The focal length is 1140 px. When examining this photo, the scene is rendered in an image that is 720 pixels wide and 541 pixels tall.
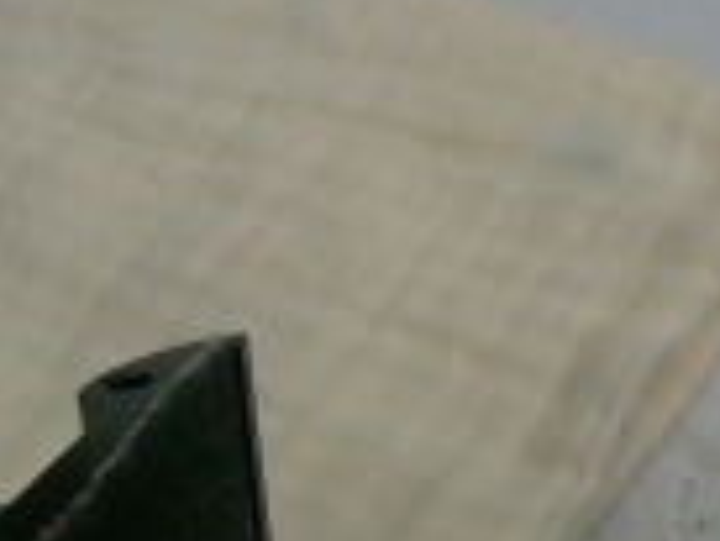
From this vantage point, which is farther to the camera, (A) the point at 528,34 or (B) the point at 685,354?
(A) the point at 528,34

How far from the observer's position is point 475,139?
0.183 meters

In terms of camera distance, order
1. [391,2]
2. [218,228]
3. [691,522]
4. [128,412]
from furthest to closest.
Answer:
[391,2]
[218,228]
[691,522]
[128,412]

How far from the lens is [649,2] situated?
0.645 ft

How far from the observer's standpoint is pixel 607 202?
16.9 centimetres

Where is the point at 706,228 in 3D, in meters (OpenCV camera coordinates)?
(0.051, -0.006, 0.162)

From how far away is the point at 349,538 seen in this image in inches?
5.60

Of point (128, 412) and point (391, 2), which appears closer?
point (128, 412)

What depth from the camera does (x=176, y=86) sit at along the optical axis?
20.7cm

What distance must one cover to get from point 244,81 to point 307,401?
69 millimetres

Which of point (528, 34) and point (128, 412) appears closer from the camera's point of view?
point (128, 412)

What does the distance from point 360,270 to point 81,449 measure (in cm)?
8.9

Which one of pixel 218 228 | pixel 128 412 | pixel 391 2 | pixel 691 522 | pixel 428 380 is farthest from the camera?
pixel 391 2

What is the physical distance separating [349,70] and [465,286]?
5.3cm

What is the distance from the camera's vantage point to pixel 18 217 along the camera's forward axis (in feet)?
0.632

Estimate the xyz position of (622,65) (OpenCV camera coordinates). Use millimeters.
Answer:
(44, -34, 188)

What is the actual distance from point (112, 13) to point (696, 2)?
105 millimetres

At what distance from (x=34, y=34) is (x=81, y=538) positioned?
0.537 feet

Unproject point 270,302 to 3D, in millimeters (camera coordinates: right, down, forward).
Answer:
(-12, 5, 170)

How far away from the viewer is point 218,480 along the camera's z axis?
3.82 inches

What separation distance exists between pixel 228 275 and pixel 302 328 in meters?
0.016

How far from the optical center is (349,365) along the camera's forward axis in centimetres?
16.0

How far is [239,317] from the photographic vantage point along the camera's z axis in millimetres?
169
